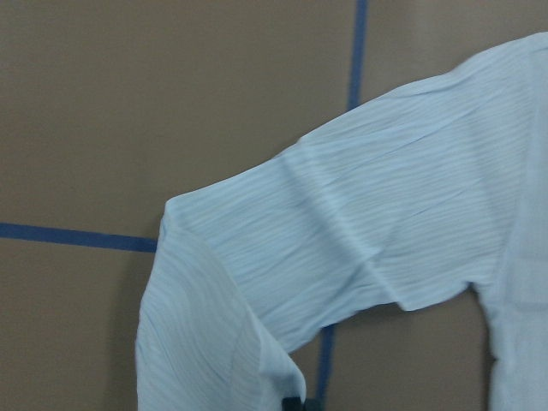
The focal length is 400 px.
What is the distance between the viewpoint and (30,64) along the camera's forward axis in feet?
0.90

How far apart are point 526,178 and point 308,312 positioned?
0.652 feet

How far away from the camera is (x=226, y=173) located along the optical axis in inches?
10.86

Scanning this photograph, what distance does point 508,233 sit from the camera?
0.29 m

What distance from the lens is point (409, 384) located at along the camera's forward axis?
262mm

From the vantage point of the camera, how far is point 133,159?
27.0 centimetres

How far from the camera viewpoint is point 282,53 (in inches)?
11.84

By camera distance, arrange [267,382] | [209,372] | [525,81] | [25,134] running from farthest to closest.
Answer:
[525,81] → [25,134] → [209,372] → [267,382]

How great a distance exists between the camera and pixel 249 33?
0.987 ft

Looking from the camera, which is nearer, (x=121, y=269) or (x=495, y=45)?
(x=121, y=269)

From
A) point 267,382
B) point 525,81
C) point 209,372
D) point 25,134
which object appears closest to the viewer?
point 267,382

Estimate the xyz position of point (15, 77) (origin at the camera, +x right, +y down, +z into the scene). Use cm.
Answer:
(-17.7, -8.9, 27.1)

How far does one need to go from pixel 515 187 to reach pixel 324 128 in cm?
15.4

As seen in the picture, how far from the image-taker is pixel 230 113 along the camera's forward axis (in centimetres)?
28.6

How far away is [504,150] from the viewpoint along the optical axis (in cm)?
30.7

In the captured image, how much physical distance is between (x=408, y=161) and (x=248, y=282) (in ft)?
0.48

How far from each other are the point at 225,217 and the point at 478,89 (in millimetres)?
224

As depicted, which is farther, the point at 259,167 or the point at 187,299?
the point at 259,167

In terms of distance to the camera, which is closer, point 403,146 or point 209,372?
point 209,372

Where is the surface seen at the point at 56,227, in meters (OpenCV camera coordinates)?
(-0.139, 0.012, 0.254)

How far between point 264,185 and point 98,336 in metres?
0.14

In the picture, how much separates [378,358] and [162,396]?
13.8 centimetres

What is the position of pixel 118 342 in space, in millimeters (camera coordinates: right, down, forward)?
(-95, 83, 243)
